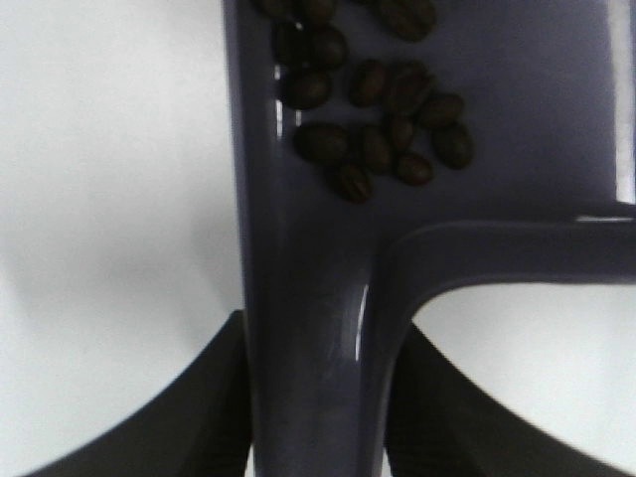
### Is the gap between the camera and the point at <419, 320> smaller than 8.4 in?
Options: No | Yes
Yes

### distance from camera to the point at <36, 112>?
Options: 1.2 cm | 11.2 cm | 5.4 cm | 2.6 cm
11.2 cm

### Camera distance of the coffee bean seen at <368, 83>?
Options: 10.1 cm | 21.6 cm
10.1 cm

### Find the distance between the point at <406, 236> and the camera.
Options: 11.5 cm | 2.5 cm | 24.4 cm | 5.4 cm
11.5 cm

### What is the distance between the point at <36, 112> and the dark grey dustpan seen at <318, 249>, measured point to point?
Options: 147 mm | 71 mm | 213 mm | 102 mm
71 mm

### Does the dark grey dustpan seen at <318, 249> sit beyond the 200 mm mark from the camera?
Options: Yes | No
No

